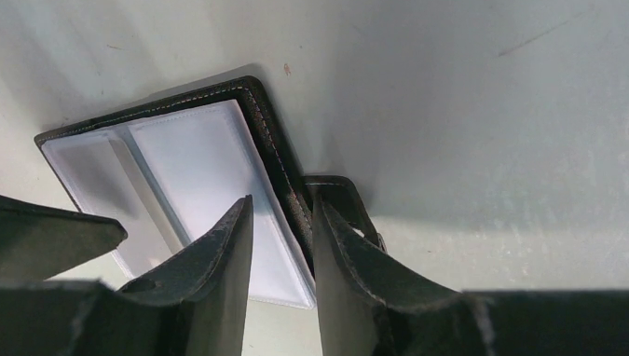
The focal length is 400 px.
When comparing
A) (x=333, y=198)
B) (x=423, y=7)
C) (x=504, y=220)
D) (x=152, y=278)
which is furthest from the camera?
(x=333, y=198)

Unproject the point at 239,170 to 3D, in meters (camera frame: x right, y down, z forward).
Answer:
(-0.029, -0.003, 0.150)

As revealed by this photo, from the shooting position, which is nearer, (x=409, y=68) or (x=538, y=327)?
(x=538, y=327)

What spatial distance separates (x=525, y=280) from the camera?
5.26 inches

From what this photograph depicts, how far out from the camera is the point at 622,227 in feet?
0.366

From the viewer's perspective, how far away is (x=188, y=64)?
0.140m

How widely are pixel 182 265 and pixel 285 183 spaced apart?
0.065m

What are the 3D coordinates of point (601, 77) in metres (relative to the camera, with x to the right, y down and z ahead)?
(0.065, -0.023, 0.094)

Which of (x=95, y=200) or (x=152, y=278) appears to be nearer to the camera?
(x=152, y=278)

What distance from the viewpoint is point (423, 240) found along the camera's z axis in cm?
14.2

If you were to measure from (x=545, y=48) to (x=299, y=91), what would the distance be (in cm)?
6.7

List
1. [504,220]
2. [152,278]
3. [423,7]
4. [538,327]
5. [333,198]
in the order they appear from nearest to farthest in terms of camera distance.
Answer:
[538,327], [152,278], [423,7], [504,220], [333,198]

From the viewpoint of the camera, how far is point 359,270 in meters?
0.084

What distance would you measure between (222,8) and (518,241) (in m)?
0.116

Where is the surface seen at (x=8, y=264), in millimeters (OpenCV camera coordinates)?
(-137, 39, 171)

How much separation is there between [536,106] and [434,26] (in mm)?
32

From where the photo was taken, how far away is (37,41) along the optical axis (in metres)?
0.168

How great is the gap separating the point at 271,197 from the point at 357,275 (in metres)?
0.074

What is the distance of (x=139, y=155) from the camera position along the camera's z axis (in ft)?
0.563

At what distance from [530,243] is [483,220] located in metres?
0.015

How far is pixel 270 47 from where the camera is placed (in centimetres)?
12.3

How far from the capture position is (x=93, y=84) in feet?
0.553

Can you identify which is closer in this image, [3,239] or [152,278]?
[152,278]
